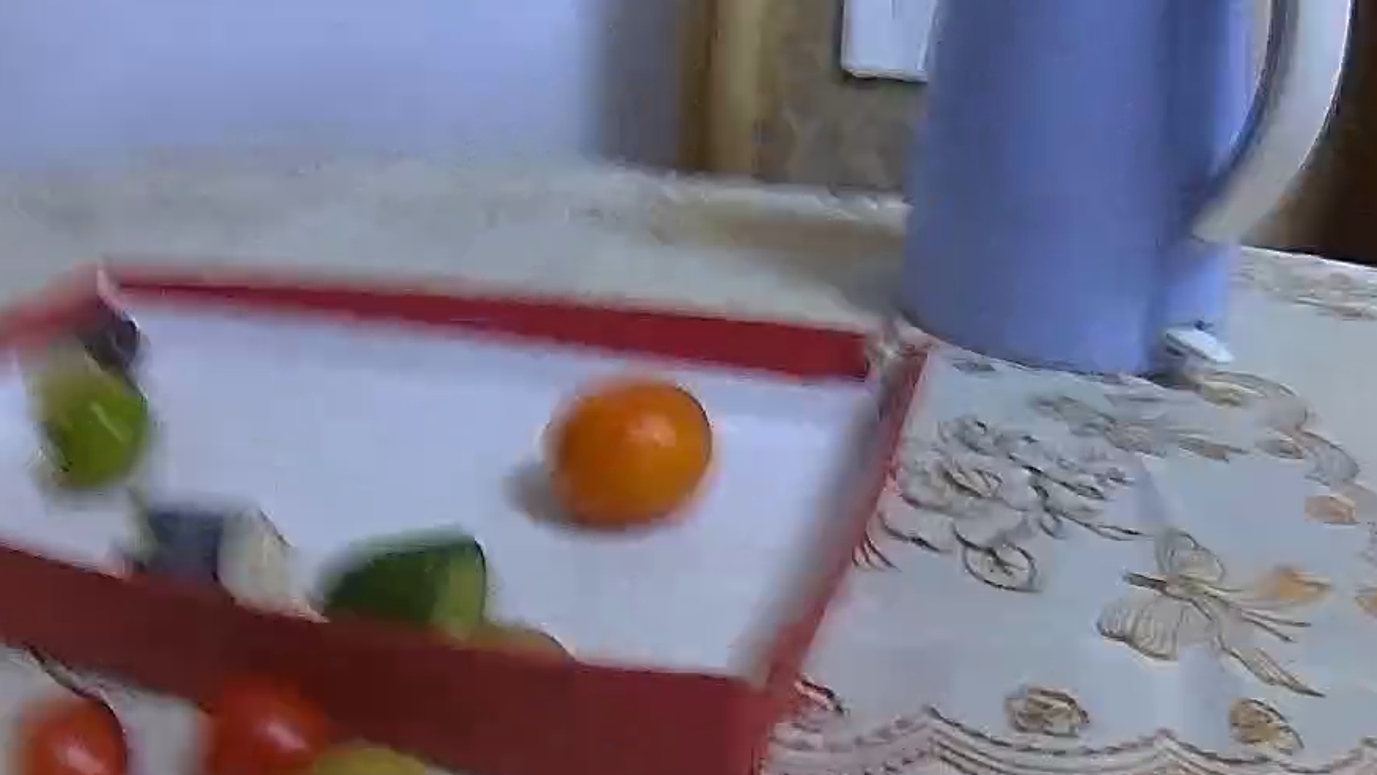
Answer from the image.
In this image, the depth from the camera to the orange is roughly 0.295 m.
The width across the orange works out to 0.043 m.
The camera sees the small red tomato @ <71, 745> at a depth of 0.183 m.
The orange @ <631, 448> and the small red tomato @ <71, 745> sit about 0.156 m from each other.
